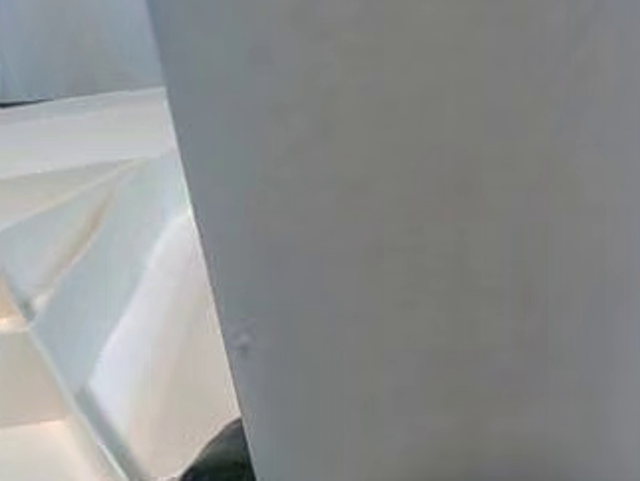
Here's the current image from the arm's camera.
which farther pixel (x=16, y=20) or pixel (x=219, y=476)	pixel (x=16, y=20)
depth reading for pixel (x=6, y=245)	365 mm
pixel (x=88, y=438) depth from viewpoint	244 mm
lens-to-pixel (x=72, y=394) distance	262 mm
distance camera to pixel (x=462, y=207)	51 mm
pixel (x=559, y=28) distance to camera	50 mm
